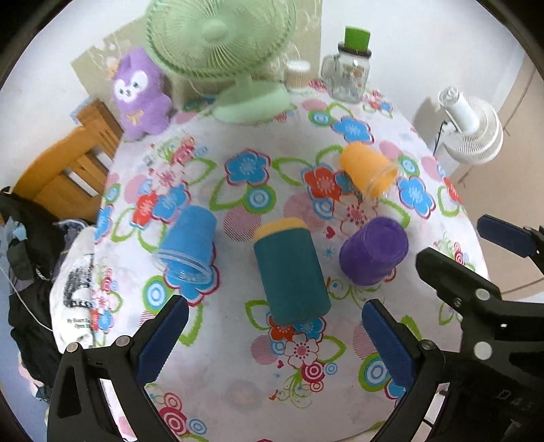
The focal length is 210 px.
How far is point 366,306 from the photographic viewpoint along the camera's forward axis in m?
0.103

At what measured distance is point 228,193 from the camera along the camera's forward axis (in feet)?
1.001

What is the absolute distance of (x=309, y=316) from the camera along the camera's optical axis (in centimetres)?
19.3

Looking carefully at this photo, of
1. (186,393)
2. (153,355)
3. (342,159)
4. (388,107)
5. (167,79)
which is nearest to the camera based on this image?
(153,355)

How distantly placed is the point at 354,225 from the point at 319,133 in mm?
191

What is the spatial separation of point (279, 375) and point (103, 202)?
448 mm

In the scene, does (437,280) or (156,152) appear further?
(156,152)

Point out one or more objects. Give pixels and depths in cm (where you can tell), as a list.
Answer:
- blue cup [188,248]: 21.2 cm
- wooden chair [65,170]
- small container [295,77]: 36.5 cm
- orange cup [367,173]: 24.6 cm
- green lid [357,39]
- purple plush toy [139,92]: 28.4 cm

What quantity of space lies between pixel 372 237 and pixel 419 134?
2.846ft

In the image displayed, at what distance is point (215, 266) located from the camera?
26.5 centimetres

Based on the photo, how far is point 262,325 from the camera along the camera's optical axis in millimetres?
235

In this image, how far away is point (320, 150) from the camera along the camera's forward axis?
0.329m

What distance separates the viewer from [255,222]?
0.284 m

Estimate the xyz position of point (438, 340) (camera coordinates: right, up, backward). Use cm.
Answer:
(23.6, -15.0, -20.1)

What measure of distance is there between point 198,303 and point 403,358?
241mm

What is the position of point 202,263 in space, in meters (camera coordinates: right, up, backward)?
(-0.076, -0.029, -0.214)

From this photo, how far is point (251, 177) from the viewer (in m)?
0.314

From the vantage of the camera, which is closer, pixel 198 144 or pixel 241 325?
pixel 241 325
